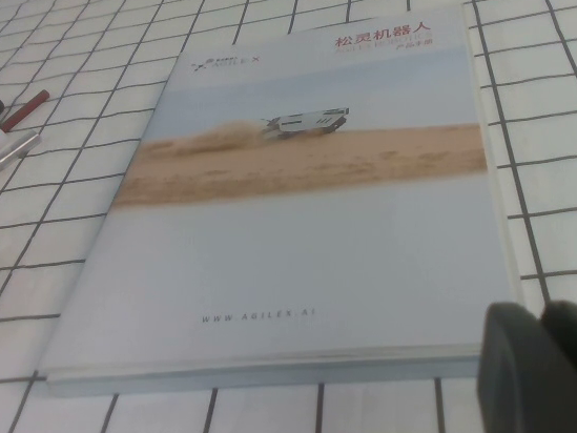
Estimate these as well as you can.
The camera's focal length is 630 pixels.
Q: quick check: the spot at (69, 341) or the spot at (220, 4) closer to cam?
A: The spot at (69, 341) is nearer.
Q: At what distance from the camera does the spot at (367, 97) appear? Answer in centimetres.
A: The spot at (367, 97) sits about 40.4 cm away.
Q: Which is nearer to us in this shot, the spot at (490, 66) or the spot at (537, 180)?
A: The spot at (537, 180).
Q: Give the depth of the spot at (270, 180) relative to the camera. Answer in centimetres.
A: The depth is 36.9 cm.
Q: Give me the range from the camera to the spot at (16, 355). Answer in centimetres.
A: Roughly 33.0 cm from the viewpoint.
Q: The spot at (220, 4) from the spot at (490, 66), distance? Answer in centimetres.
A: I get 28.6 cm.
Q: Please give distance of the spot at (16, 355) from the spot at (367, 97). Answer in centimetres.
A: Around 25.3 cm, point to point.
